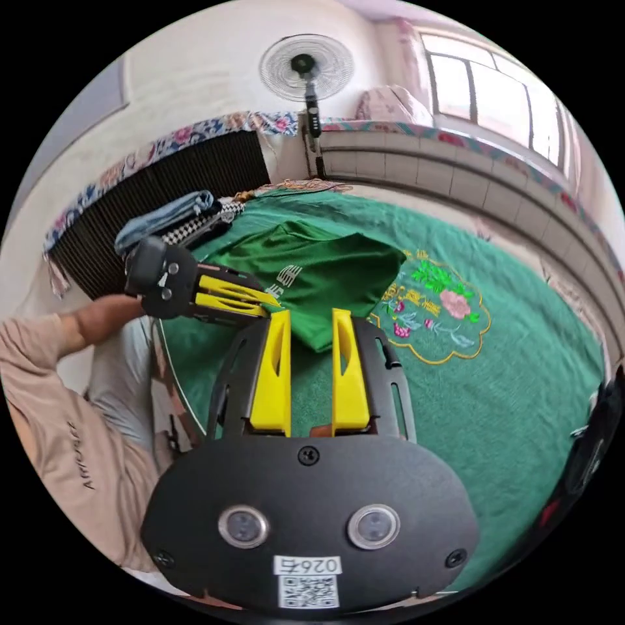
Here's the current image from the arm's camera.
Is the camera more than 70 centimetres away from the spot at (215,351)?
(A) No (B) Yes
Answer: A
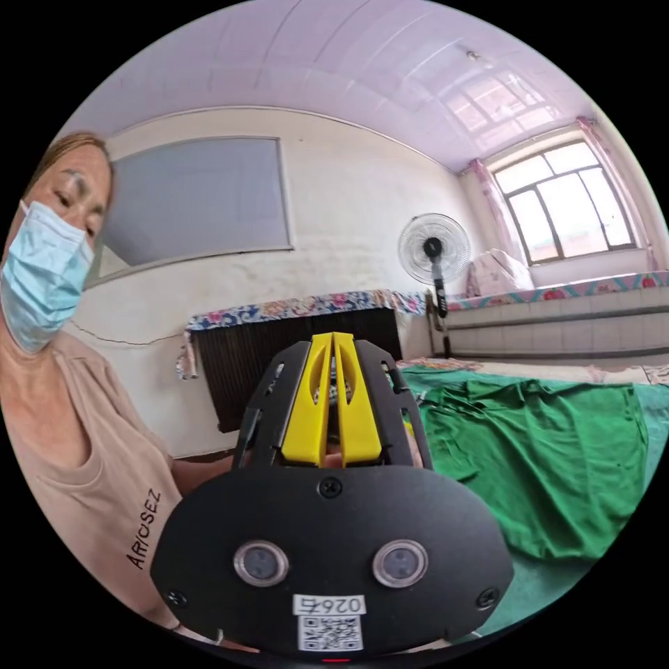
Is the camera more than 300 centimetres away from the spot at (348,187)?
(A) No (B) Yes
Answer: A
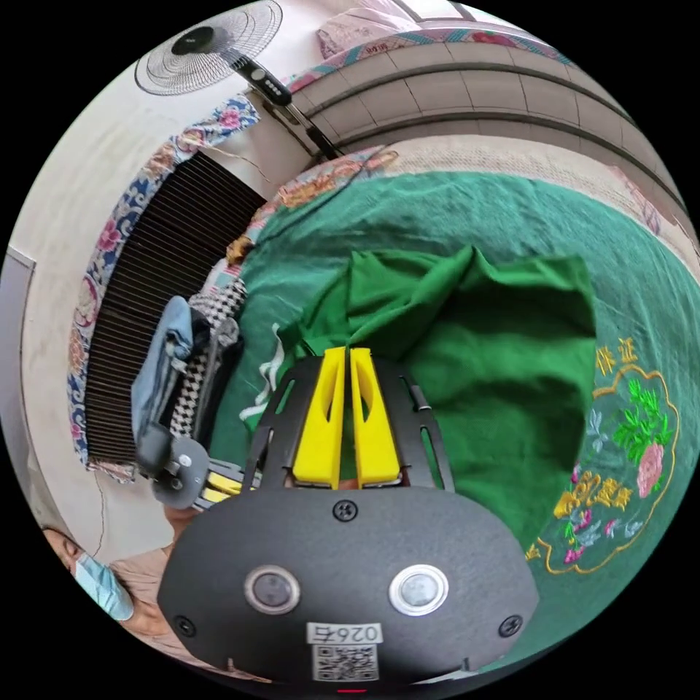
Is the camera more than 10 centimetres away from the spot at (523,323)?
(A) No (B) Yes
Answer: B
